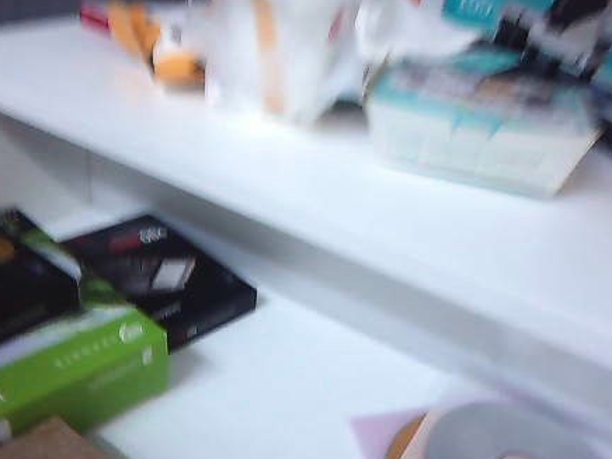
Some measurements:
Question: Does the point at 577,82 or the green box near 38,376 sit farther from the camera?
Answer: the point at 577,82

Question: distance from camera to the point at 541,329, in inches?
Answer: ~11.0 in

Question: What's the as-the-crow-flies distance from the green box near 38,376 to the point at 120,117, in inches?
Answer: ~6.2 in

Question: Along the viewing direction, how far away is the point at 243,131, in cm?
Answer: ~40.0 cm

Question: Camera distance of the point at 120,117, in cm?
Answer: ~39.5 cm

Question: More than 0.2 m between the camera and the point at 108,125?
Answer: yes

